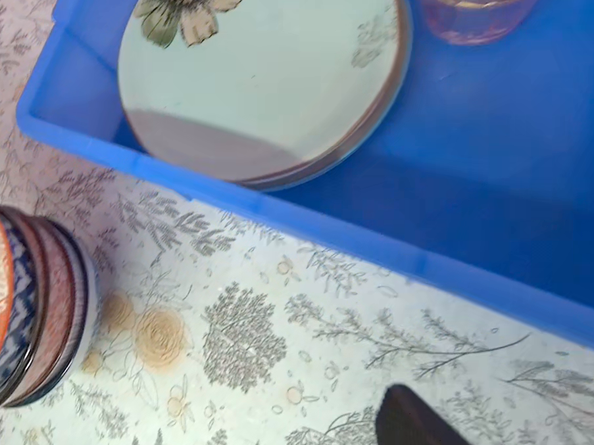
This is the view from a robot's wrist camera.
I wonder if the spot at <532, 309> is further away from the camera than the spot at <8, 2>.
no
Range to the spot at <287, 320>? In cm, please. A rough figure will do. Digits only.
31
what depth is the spot at <452, 162> at
In cm, please. A rough figure will do. Digits only.
30
How far away from the viewer does the spot at <364, 438> sit? In cm, please. A rough figure will do. Digits only.
29
What depth does the camera see the spot at <591, 375> at? In cm, please. A rough figure will do. Digits only.
28
Say the depth of the spot at <329, 266>. In cm, please. A rough figure will do. Digits only.
31
